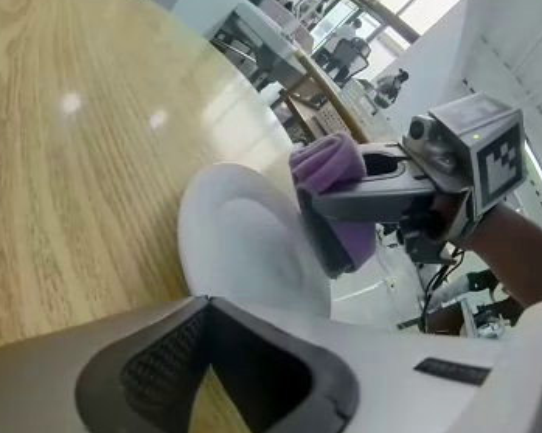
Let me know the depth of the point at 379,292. 230.5 centimetres.
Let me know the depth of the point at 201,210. 13.7 centimetres.
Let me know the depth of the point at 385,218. 17.0 centimetres.
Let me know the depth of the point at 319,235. 19.2 centimetres.
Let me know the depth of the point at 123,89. 13.8 centimetres.
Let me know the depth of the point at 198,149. 17.4 centimetres.
